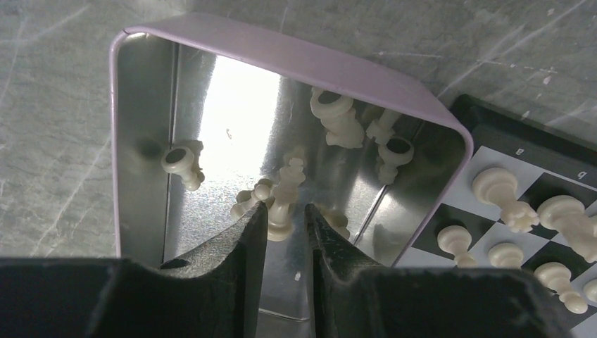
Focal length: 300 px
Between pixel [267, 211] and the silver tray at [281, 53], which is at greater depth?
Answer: Pixel [267, 211].
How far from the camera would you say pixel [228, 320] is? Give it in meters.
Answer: 0.068 meters.
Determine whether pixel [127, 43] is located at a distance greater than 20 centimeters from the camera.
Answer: Nope.
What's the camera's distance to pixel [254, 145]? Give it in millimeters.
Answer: 155 millimeters.
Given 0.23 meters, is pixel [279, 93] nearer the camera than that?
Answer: Yep.
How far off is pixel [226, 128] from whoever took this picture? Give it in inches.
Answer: 5.9 inches.
